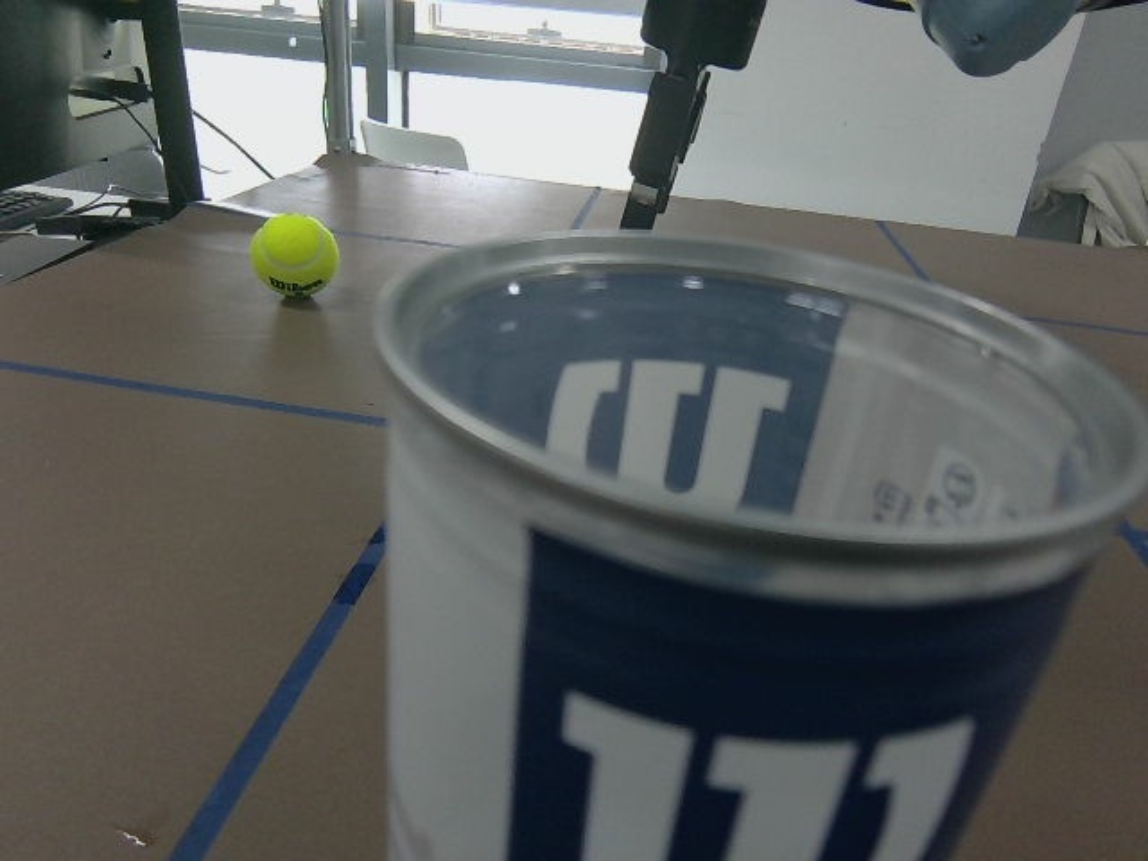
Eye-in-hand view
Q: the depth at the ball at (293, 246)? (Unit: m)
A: 0.659 m, roughly.
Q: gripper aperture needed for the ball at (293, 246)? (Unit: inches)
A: It measures about 2.6 in.
